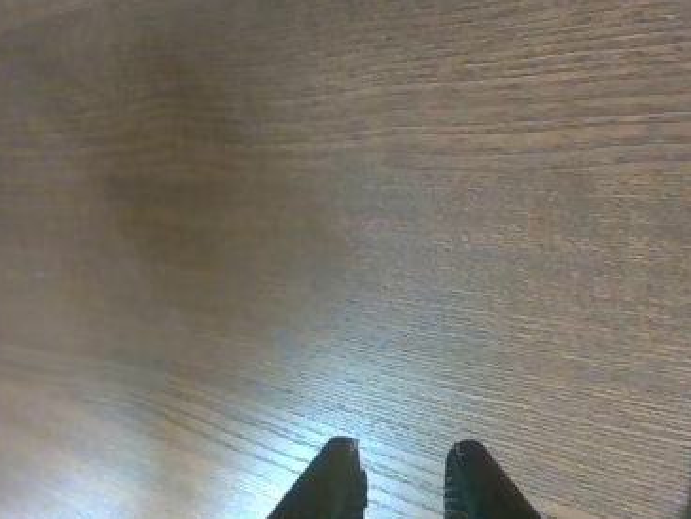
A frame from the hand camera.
**how far is it the spot at (x=243, y=118) to the spot at (x=78, y=358)
Use m.**
I get 0.259 m.

**Which of these is closer to the viewer: the spot at (x=665, y=165) or the spot at (x=379, y=351)?**
The spot at (x=665, y=165) is closest.

**how far between the spot at (x=120, y=88) and the spot at (x=103, y=178)
Use m.**
roughly 0.063 m

**Find the distance between the spot at (x=665, y=165) and the spot at (x=428, y=430). Use m.**
It's about 0.158 m.

**Is the spot at (x=120, y=88) more in the foreground than the spot at (x=428, y=430)? Answer yes or no.**
No.

**The spot at (x=243, y=118) is how far from the camera? Use m.**
The depth is 0.322 m.

